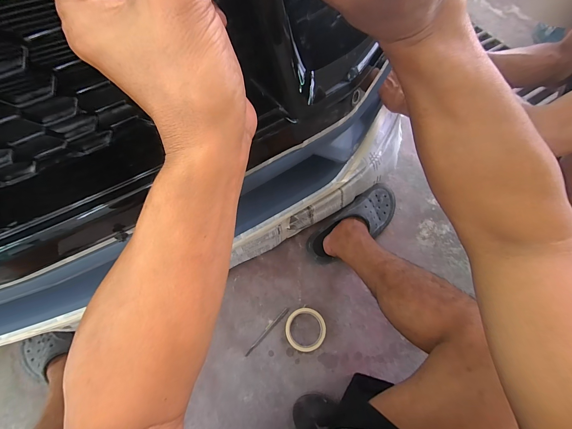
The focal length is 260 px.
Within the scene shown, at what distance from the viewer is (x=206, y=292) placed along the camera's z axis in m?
0.18

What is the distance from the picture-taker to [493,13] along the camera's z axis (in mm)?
1175

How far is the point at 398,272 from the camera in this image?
1.671 ft

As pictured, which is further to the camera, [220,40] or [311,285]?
[311,285]

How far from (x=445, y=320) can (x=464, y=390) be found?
96mm

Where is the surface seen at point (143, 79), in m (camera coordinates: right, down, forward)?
(-0.070, -0.066, 0.128)

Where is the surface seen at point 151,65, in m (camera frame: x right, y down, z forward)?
(-0.064, -0.071, 0.124)

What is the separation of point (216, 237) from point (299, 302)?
1.798ft

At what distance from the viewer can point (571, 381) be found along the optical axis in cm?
16.7

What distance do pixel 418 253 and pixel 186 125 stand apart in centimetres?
74.7

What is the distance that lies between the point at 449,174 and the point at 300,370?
56.5cm

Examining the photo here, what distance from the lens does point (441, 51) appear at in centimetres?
19.1

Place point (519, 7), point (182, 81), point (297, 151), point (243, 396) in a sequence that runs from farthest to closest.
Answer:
point (519, 7) → point (243, 396) → point (297, 151) → point (182, 81)

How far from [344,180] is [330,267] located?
0.809 feet

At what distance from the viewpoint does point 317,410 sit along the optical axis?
0.56m

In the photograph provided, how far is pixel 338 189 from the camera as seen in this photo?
24.20 inches

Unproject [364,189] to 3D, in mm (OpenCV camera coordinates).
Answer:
(208, -66, 696)

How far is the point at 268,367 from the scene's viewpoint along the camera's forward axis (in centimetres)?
61.6

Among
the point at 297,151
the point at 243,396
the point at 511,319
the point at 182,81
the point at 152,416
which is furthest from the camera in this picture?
the point at 243,396

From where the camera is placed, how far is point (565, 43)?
583 millimetres

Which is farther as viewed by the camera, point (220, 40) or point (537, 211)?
point (537, 211)

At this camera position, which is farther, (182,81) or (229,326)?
(229,326)

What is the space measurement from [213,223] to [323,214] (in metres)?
0.53
